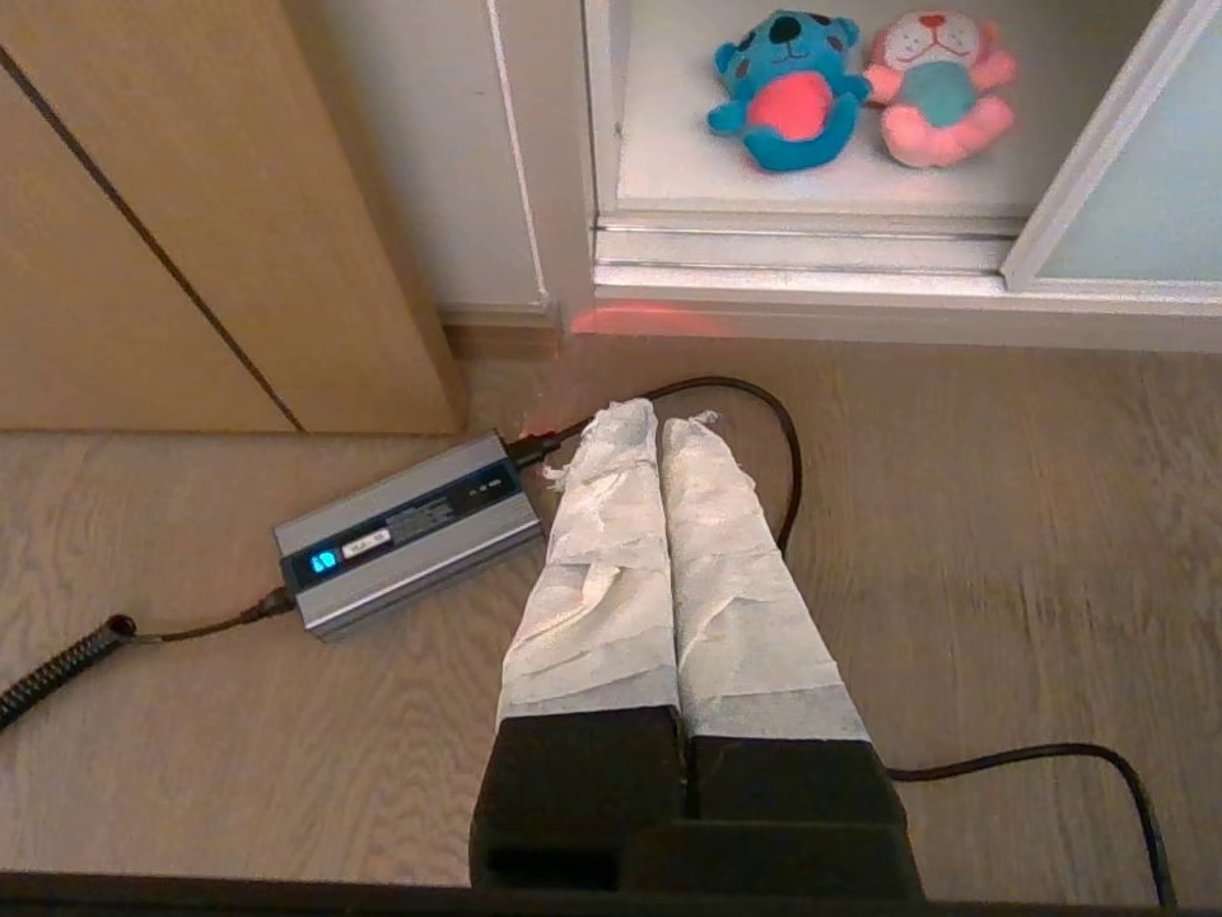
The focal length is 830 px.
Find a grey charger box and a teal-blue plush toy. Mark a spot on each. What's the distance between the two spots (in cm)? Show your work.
Grey charger box: pixel (402, 534), depth: about 75.0 cm
Teal-blue plush toy: pixel (787, 88), depth: about 79.5 cm
Gap in the image plane: about 55.7 cm
Depth gap = 79.5 - 75.0 = 4.5 cm
Total distance = sqrt(gap in the image plane^2 + depth gap^2) = sqrt(55.7^2 + 4.5^2) = 55.9 cm
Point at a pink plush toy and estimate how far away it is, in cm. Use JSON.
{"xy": [938, 88], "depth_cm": 78.9}
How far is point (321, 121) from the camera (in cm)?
46.0
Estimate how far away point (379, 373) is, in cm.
72.1
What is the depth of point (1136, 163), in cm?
64.6
